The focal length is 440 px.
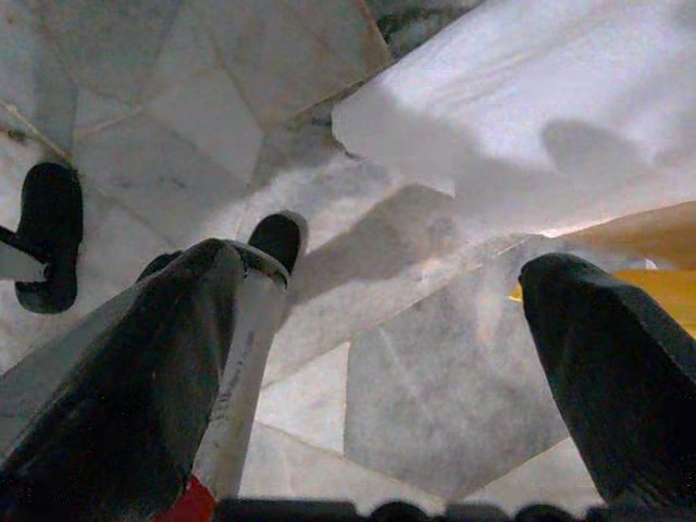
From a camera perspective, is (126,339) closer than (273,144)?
Yes

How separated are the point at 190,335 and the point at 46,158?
0.642 metres

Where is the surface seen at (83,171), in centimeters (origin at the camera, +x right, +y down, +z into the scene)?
(-35.5, -11.7, 58.0)

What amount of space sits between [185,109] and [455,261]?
42.9cm

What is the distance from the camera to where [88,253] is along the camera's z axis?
594 millimetres

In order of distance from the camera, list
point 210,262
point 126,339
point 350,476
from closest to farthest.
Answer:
point 126,339
point 210,262
point 350,476

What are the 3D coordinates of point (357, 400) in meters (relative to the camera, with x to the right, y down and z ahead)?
(0.012, 0.211, 0.652)

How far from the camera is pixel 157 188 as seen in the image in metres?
0.590

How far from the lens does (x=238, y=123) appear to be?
58.8 cm

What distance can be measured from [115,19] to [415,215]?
474 millimetres

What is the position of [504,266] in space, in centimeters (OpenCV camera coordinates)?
(22.9, 1.2, 64.6)

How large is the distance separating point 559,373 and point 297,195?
542mm

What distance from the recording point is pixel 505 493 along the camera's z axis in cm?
69.4

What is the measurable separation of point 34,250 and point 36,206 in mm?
60

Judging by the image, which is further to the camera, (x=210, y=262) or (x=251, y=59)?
(x=251, y=59)

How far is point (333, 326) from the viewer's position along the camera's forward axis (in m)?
0.635

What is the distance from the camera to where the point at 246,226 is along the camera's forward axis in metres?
0.605

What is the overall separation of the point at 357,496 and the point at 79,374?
0.706m

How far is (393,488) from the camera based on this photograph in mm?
676

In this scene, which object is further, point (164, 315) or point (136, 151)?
point (136, 151)

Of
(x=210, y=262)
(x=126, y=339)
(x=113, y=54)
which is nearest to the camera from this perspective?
(x=126, y=339)

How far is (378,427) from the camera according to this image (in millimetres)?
661

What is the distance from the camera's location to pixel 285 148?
0.597 meters
